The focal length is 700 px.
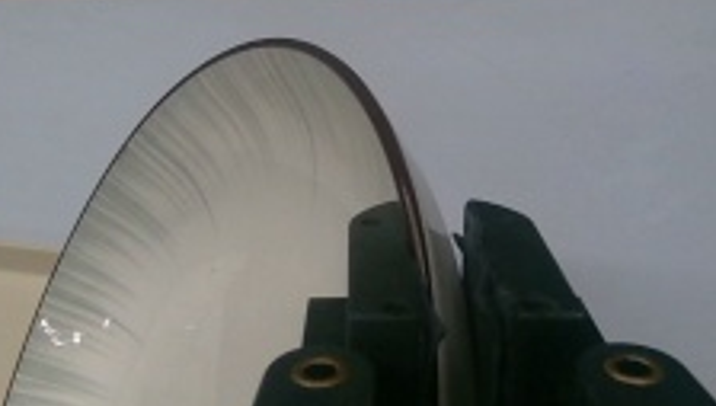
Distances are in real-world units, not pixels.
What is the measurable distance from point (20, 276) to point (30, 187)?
0.066 m

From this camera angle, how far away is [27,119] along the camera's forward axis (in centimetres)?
39.5

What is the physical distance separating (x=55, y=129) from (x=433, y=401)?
359 mm

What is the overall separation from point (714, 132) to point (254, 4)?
27.4 cm

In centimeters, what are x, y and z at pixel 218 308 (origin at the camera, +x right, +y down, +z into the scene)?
(-3.5, 2.7, 17.6)

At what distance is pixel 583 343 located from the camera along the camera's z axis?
2.94 inches

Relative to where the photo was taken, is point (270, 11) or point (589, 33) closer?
point (589, 33)

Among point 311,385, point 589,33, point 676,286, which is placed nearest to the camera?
point 311,385

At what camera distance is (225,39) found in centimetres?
41.1

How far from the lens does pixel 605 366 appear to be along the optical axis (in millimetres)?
69

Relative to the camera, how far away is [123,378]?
7.02 inches

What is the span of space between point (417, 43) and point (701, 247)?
18.5 centimetres

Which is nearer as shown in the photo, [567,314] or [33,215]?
[567,314]

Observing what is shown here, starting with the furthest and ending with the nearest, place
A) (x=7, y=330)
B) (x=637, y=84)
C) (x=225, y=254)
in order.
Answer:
1. (x=637, y=84)
2. (x=7, y=330)
3. (x=225, y=254)

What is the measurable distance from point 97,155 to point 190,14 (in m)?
0.127

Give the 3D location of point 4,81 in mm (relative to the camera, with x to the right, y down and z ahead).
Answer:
(-214, -74, 428)

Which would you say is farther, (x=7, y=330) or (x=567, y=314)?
(x=7, y=330)

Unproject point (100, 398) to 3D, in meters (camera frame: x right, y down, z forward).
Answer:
(-0.065, 0.050, 0.178)

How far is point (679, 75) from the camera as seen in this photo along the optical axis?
0.315 metres

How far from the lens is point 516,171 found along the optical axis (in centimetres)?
29.5

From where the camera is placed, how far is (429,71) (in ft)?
1.160

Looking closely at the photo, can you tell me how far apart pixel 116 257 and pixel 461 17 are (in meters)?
0.257

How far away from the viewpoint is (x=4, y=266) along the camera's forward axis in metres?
0.307
